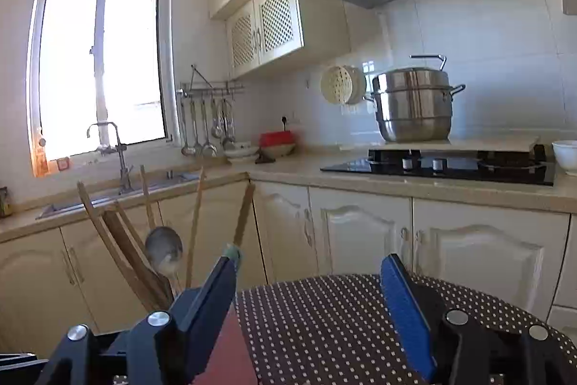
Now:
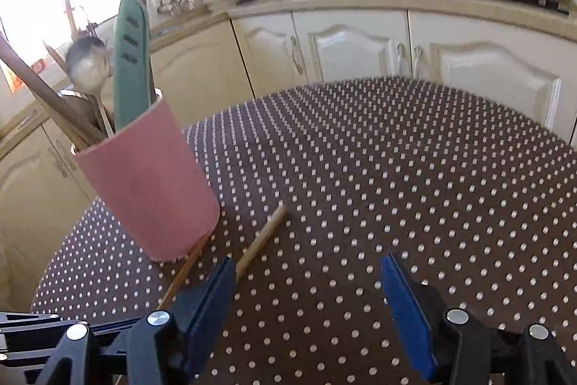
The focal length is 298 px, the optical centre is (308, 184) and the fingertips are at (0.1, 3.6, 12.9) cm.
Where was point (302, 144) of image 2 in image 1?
[324, 335]
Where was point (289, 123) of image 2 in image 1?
[312, 313]
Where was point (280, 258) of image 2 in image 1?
out of view
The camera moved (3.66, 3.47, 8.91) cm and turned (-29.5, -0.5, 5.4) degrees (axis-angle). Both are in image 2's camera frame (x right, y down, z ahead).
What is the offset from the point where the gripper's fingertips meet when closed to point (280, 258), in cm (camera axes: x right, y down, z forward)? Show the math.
Same point in image 1: out of view, so can't triangulate
Depth ≈ 19.4 cm
Right of the camera ≈ -1.8 cm
Down from the camera ≈ 5.0 cm
Offset = (right, down, depth) - fingertips = (-1.8, 5.0, 19.4) - (0.1, 3.6, 12.9) = (-1.9, 1.4, 6.5) cm
If I closed now, would that point be between the fingertips? no
